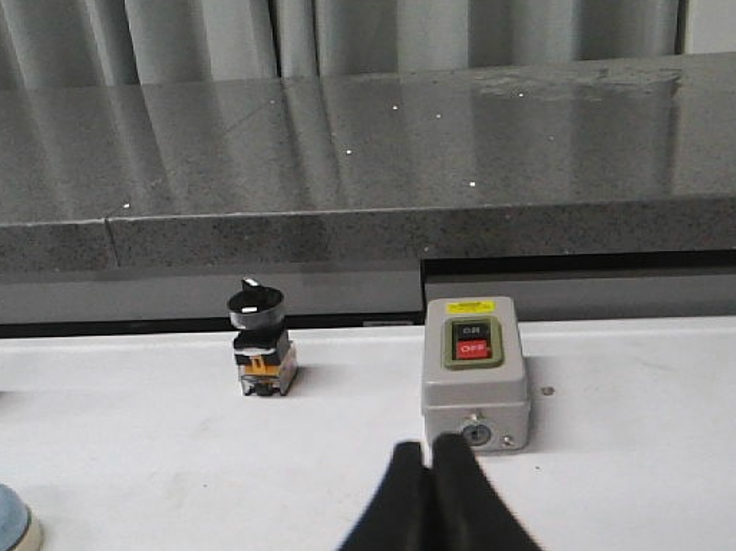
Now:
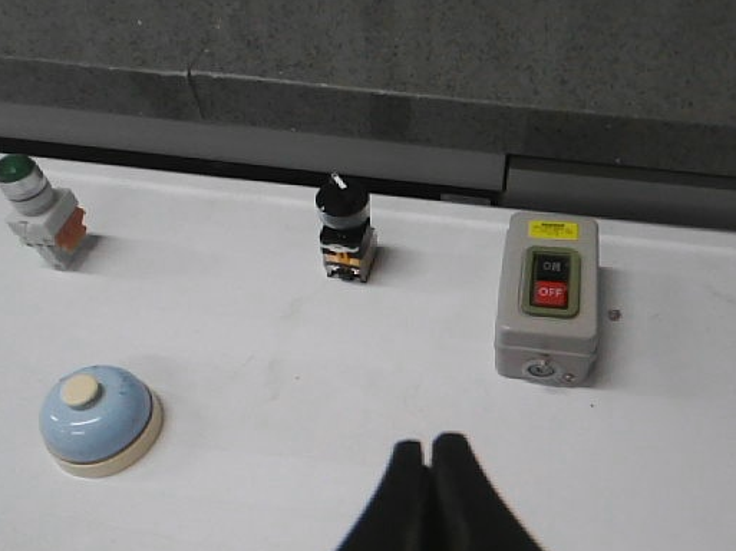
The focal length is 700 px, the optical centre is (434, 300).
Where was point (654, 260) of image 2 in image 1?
[580, 346]
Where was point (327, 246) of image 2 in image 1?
[241, 351]
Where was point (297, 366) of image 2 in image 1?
[206, 475]
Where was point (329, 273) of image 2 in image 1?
[246, 391]
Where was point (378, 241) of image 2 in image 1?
[298, 361]
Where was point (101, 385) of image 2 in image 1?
out of view
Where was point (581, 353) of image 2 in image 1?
[514, 402]
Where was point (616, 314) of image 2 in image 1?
[549, 391]
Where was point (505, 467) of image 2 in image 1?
hidden
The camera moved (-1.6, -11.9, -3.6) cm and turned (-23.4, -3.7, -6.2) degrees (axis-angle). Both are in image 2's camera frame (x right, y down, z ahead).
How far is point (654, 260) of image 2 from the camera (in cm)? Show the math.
In image 1: (580, 346)
Lens distortion: small
Corrected for the turn = (580, 346) rotated by (23.4, 3.7, 6.2) degrees = (648, 69)
Parallax in y = 69 - 260 = -191 px
Pixels from centre = 69 - 300 = -231 px
Depth = (focal length · move down - pixels from centre · move ahead) / parallax = (700 · (-11.9) - (-231) · (-3.6)) / (-191) = (-8330 - 831.6) / (-191) = -9161.6 / (-191) = 48.0 cm
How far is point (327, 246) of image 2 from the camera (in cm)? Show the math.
In image 1: (241, 351)
Lens distortion: small
Corrected for the turn = (241, 351) rotated by (23.4, 3.7, 6.2) degrees = (291, 37)
Parallax in y = 37 - 246 = -209 px
Pixels from centre = 37 - 300 = -263 px
Depth = (focal length · move down - pixels from centre · move ahead) / parallax = (700 · (-11.9) - (-263) · (-3.6)) / (-209) = (-8330 - 946.8) / (-209) = -9276.8 / (-209) = 44.4 cm
